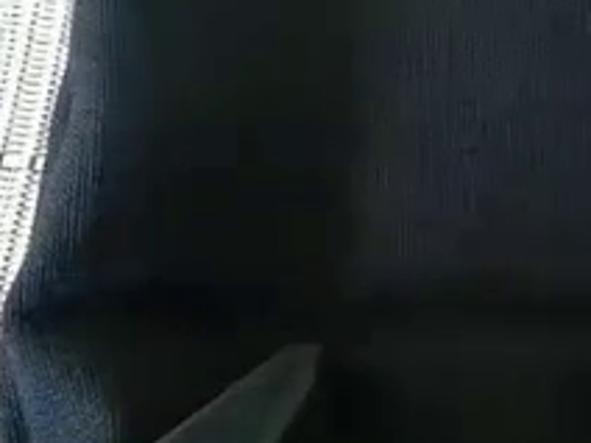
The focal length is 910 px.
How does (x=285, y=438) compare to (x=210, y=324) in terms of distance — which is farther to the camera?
(x=210, y=324)

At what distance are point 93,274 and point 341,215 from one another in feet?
0.109

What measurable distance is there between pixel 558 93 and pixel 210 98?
0.048 meters

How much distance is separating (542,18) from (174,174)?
5.6 cm

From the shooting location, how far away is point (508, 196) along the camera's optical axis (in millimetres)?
119

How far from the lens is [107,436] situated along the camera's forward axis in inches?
4.42

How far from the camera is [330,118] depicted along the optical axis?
0.408 ft

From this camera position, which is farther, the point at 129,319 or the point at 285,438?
the point at 129,319

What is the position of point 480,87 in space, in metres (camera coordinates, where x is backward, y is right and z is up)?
(-0.124, 0.026, 0.019)

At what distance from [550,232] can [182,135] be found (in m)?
0.051

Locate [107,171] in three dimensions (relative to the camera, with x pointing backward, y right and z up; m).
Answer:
(-0.124, -0.025, 0.007)

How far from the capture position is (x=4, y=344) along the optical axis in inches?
4.71

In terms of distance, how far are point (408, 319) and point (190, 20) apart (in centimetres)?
5.3

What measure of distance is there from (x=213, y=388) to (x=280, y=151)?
3.3 cm

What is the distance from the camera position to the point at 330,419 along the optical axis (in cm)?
10.5

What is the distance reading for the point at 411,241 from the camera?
118mm

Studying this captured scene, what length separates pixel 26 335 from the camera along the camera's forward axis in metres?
0.118

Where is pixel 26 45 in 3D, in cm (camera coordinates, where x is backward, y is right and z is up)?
(-13.9, -4.0, 2.6)

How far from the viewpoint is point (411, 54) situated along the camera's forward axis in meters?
0.126

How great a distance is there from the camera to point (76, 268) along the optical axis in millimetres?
120
